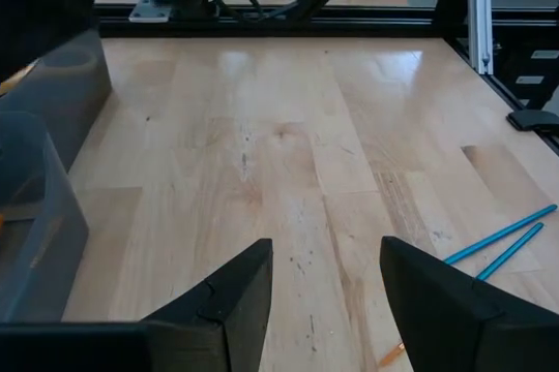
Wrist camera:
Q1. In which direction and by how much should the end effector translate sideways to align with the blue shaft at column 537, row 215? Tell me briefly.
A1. Close to 0.178 m to the right.

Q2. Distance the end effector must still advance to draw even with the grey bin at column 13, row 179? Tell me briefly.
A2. About 0.106 m.

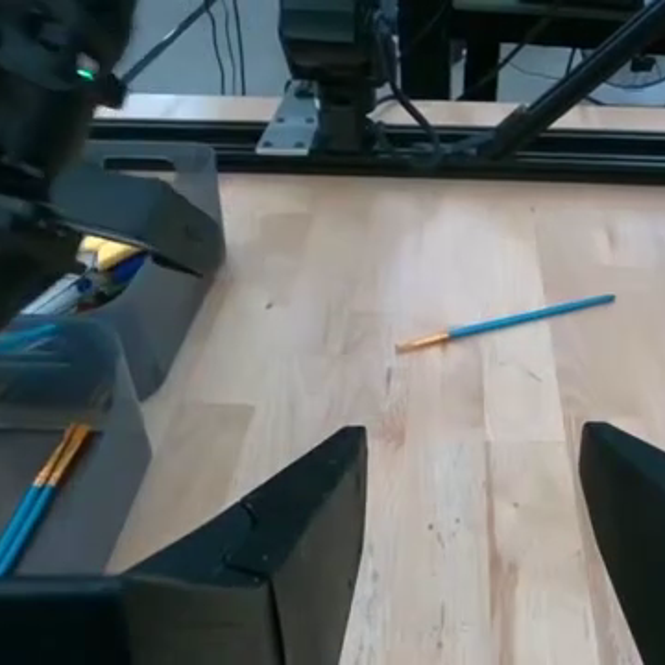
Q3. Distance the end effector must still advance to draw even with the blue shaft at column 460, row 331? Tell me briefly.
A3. About 0.291 m.

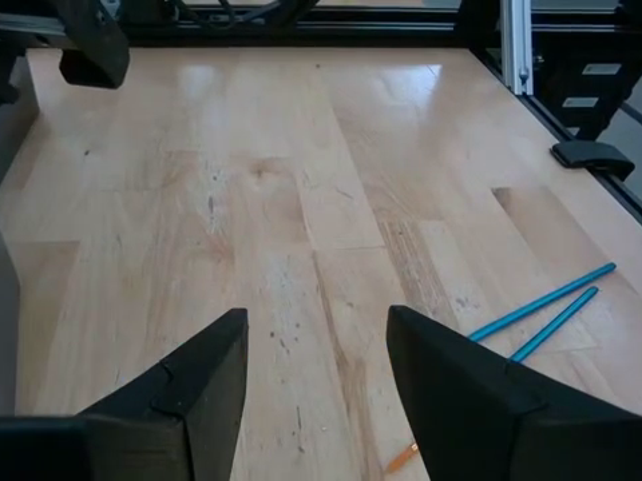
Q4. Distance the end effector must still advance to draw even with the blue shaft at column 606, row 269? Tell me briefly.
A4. About 0.144 m.

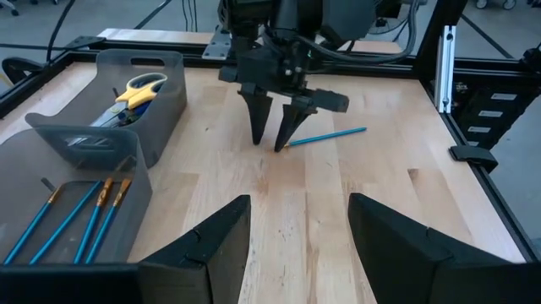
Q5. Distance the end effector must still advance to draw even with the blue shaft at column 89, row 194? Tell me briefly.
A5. About 0.198 m.

